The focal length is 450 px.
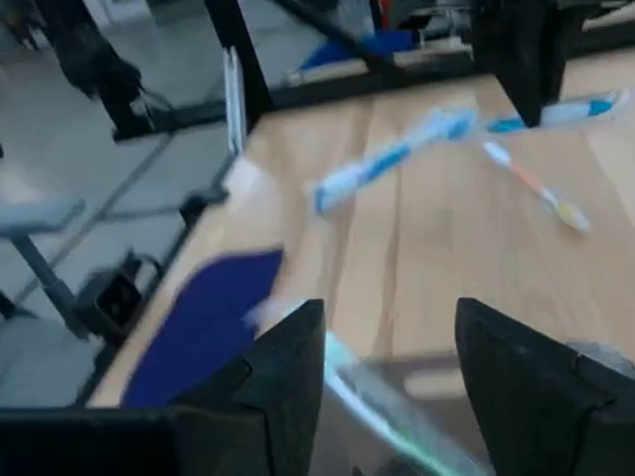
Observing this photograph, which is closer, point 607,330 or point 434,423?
point 434,423

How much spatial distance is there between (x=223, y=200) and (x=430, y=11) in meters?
0.33

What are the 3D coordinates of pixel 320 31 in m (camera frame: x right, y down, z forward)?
(0.005, -0.286, 0.620)

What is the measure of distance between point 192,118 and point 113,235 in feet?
5.66

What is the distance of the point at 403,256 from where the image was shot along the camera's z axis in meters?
0.38

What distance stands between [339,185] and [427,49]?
0.36 meters

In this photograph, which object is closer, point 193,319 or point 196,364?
point 196,364

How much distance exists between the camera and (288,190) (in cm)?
51.6

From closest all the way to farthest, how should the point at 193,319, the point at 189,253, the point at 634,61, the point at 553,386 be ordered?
the point at 553,386 < the point at 193,319 < the point at 189,253 < the point at 634,61

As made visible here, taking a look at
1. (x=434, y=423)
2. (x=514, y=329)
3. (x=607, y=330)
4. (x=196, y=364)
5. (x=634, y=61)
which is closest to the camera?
(x=514, y=329)

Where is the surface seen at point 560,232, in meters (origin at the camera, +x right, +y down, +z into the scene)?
(0.195, -0.004, 0.348)

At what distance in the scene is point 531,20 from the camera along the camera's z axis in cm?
27.3

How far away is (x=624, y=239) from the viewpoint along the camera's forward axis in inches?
12.75

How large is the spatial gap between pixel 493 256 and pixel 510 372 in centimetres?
29.5

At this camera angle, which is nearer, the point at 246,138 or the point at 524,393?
the point at 524,393

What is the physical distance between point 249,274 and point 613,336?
0.29 metres

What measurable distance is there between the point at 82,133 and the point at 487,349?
408.5 centimetres

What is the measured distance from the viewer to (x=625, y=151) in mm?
401

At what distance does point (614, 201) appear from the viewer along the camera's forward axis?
1.167 feet

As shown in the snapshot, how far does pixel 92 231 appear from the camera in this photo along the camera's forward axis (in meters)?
2.36

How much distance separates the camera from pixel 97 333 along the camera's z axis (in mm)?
387

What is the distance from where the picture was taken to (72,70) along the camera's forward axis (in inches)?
26.54

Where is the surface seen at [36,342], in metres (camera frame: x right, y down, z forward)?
(-0.474, 0.177, 0.785)
